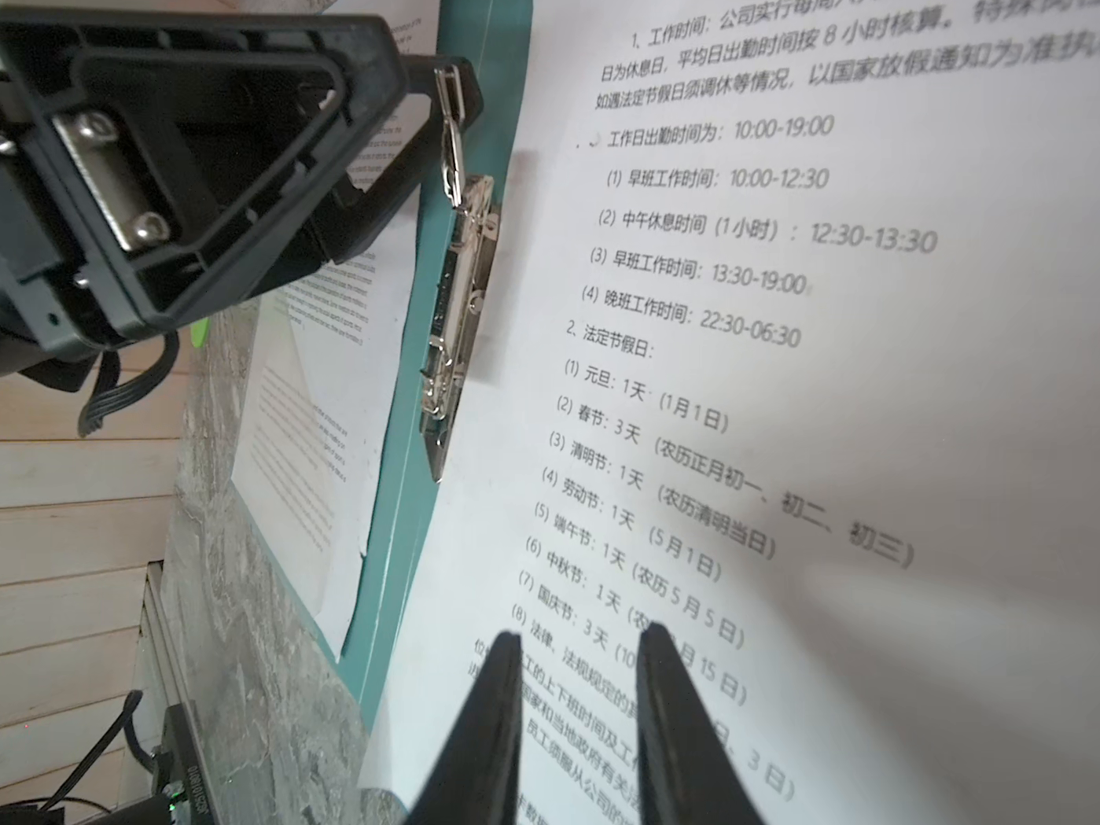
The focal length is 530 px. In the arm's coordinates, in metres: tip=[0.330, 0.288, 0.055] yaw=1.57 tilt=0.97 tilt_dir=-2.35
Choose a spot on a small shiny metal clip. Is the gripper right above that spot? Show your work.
Small shiny metal clip: pixel (470, 192)
Where the gripper would land: (675, 613)
Gap right in the picture ~ -0.065 m
Gap up in the picture ~ 0.112 m
Picture right, in the arm's axes = (cos(yaw), sin(yaw)) = (cos(1.57), sin(1.57)) = (0.001, 1.000)
Picture up, in the arm's axes = (-sin(yaw), cos(yaw)) = (-1.000, 0.001)
Move = gap right * picture right + gap up * picture up = -0.065 * (0.001, 1.000) + 0.112 * (-1.000, 0.001) = (-0.112, -0.065) m
Target = tip + move = (0.330, 0.288) + (-0.112, -0.065) = (0.218, 0.223) m
Distance to move = sqrt((-0.112)**2 + (-0.065)**2) = 0.129 m
Lined up (within 0.02 m)? 0.129 >= 0.02, so no
